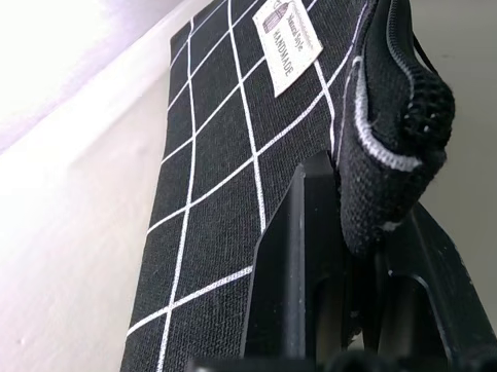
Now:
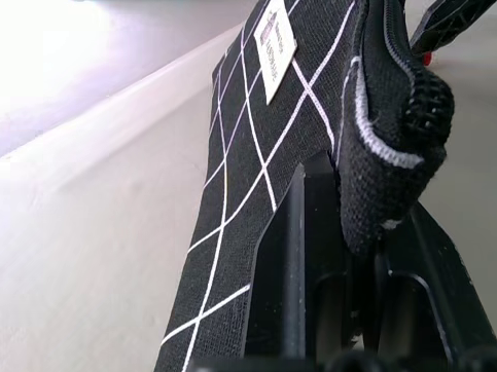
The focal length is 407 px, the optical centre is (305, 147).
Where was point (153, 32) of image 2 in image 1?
out of view
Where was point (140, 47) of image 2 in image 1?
[124, 14]
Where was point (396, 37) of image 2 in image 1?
on the gripper
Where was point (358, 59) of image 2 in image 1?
on the gripper
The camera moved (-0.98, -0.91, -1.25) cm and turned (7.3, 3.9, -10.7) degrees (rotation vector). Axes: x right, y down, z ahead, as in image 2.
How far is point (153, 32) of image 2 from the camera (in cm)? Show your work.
Match in image 1: out of view, so can't triangulate
Depth by eye ≈ 36.3 cm
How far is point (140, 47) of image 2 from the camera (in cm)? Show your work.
Match in image 1: (124, 14)
Lens distortion: small
Corrected for the turn = (124, 14) rotated by (-7.3, -3.9, 10.7) degrees = (121, 33)
Parallax in x = 121 - 140 = -19 px
Pixels from centre = 121 - 305 = -184 px
Depth = (focal length · move right - pixels from centre · move ahead) / parallax = (407 · (-0.98) - (-184) · (-1.25)) / (-19) = (-398.86 - 230) / (-19) = -628.86 / (-19) = 33.1 cm
